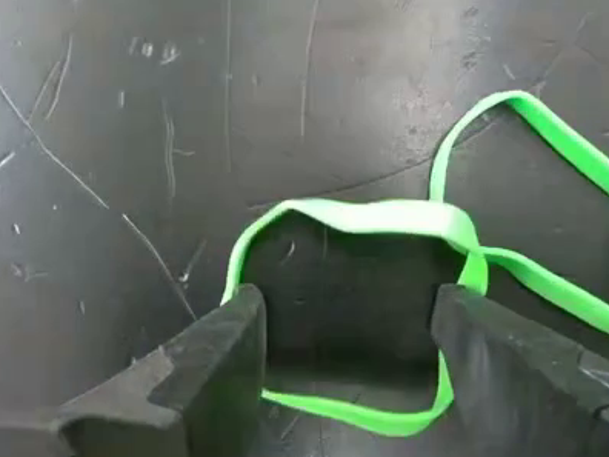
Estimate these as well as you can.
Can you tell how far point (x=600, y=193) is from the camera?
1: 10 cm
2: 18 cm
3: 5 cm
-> 1: 10 cm
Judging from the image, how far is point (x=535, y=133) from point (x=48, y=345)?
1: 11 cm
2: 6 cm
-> 1: 11 cm
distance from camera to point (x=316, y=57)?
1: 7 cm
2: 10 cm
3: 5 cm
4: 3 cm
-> 2: 10 cm
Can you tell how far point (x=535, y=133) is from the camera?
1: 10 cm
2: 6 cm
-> 1: 10 cm
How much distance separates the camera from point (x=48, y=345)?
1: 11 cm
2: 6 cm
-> 1: 11 cm
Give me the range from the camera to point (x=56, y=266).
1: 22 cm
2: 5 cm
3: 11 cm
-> 3: 11 cm
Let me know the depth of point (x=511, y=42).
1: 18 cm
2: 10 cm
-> 2: 10 cm
